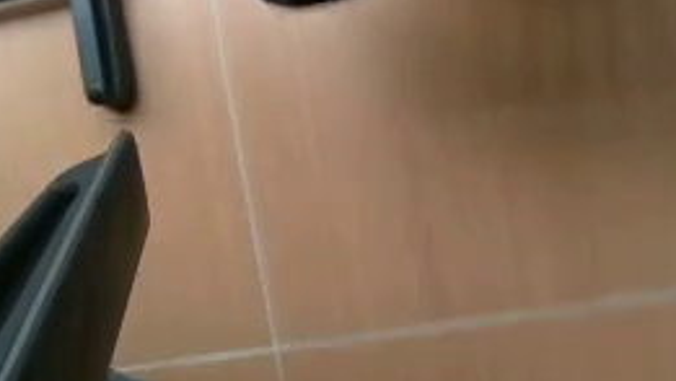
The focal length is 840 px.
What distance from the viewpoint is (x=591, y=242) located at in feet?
2.29

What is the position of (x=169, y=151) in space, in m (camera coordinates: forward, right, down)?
(0.772, -0.151, -0.035)

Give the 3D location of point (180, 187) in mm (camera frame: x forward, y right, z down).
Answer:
(773, -142, -2)

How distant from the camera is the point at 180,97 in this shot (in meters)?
0.77

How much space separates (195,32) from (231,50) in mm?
38

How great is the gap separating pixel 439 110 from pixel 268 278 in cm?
21.5

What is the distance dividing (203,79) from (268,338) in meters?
0.24

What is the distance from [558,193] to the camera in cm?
70.0

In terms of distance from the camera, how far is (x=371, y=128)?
2.394ft

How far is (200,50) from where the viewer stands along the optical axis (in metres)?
0.76

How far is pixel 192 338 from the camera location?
782 mm

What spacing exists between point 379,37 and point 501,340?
0.28m

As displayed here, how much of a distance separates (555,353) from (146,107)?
0.43 m

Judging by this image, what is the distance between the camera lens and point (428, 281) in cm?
72.9

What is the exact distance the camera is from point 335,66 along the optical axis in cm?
73.3

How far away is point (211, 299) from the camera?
0.78 meters

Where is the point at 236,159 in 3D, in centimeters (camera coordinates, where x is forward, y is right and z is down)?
(75.9, -8.9, -2.8)

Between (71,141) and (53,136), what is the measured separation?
0.02m
